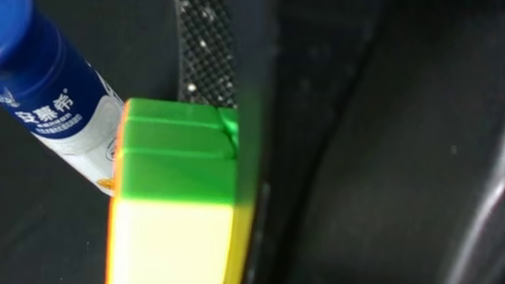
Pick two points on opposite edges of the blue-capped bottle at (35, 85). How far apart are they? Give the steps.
Actual size ≈ 4.6 cm
Edges: (12, 115), (69, 44)
Size in the image = √((69 − 12)² + (115 − 44)²) = 91 px
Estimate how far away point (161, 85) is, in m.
0.44
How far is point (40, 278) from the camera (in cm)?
41.4
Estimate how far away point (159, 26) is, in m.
0.46
